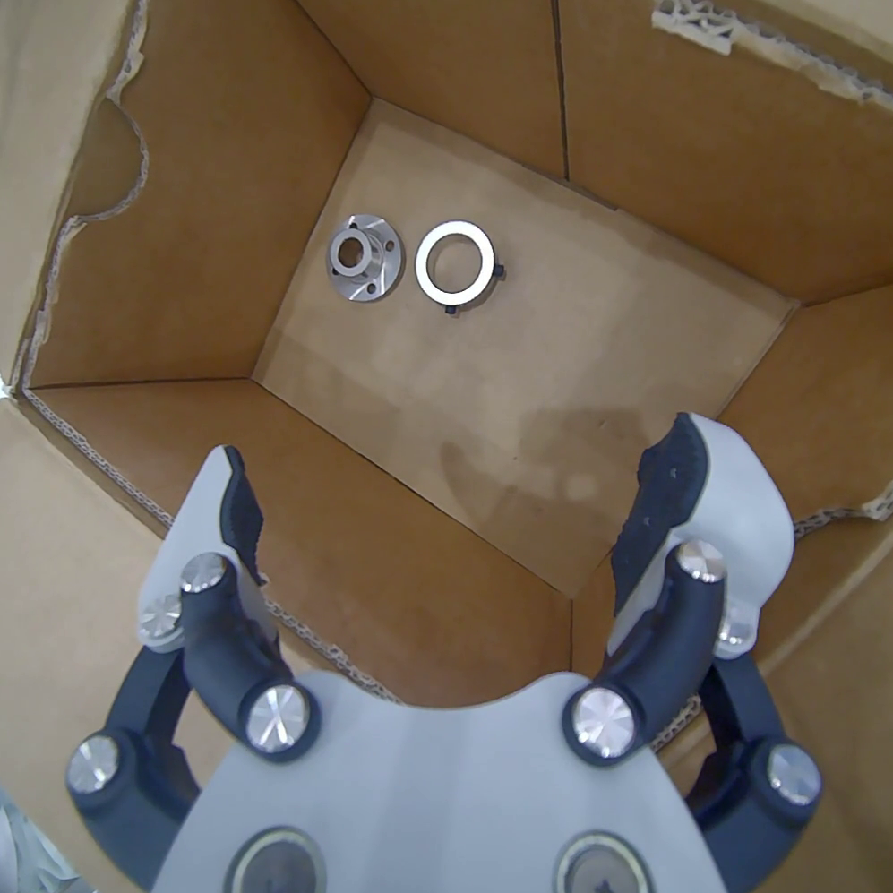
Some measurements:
A grasp on the metal flanged hub seen at (x=363, y=256) requires a jaw opening of about five centimetres.
The camera sees the metal flanged hub seen at (x=363, y=256) at a depth of twenty-nine centimetres.
Seen from the camera, the cardboard box seen at (x=753, y=234) lies at a depth of nineteen centimetres.
